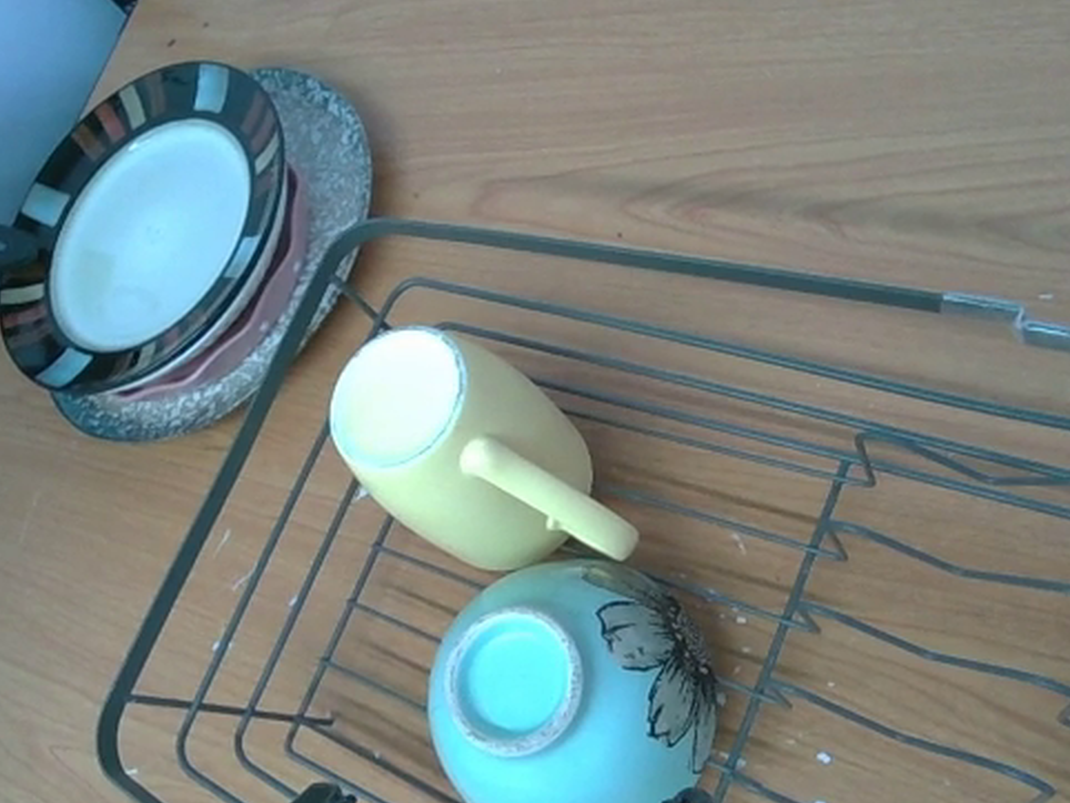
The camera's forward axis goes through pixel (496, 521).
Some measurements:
How many cm is the yellow mug from the camera along each axis? The axes are x right, y down, z forward; give signed x, y, z. Answer: (-1.9, -3.3, 30.1)
